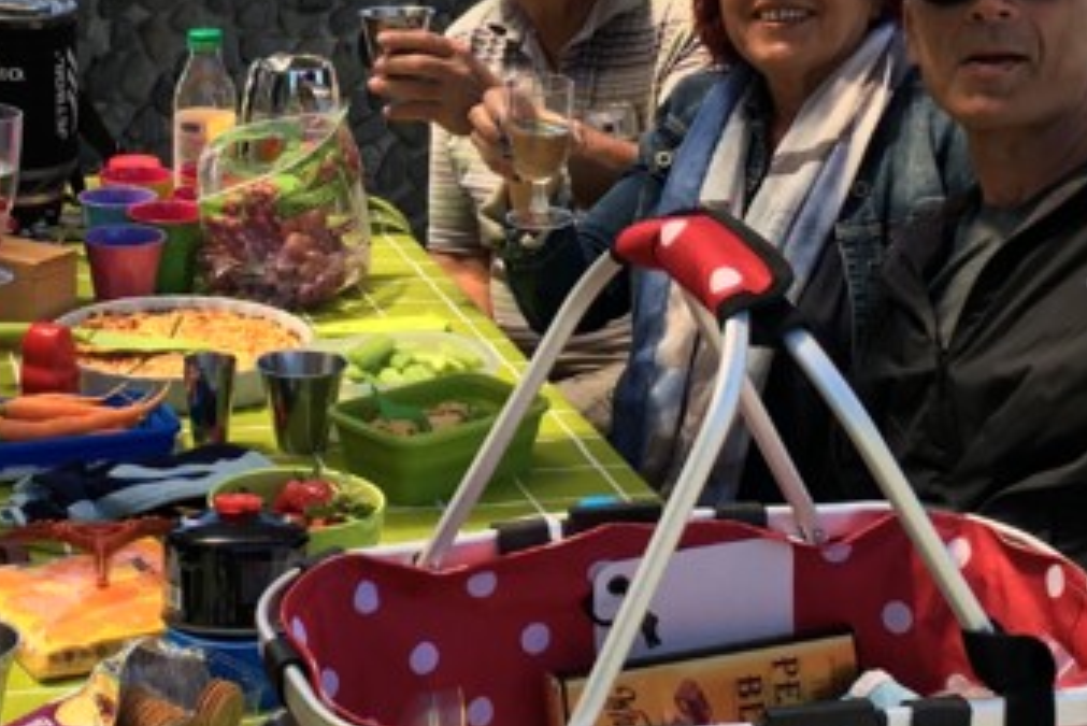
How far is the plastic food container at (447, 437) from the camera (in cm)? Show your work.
Opposite edges: (332, 453), (545, 405)
Real size ~ 28.6 cm
Size in the image = sqrt((545 - 332)**2 + (453 - 405)**2) = 218 px
Focal length ~ 2360 px
Distance = focal length * real size / size in the image = 2360 * 28.6 / 218 = 309.6 cm
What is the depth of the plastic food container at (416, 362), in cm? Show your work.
Opposite edges: (345, 379), (507, 358)
Real size ~ 23.7 cm
Size in the image = sqrt((507 - 345)**2 + (379 - 358)**2) = 163 px
Distance = focal length * real size / size in the image = 2360 * 23.7 / 163 = 343.1 cm
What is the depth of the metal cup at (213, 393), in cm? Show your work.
Opposite edges: (209, 351), (209, 446)
Real size ~ 12.8 cm
Size in the image = 446 - 351 = 95 px
Distance = focal length * real size / size in the image = 2360 * 12.8 / 95 = 318.0 cm
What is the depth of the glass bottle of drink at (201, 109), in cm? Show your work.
Opposite edges: (204, 26), (197, 191)
Real size ~ 32.7 cm
Size in the image = sqrt((204 - 197)**2 + (191 - 26)**2) = 165 px
Distance = focal length * real size / size in the image = 2360 * 32.7 / 165 = 467.7 cm
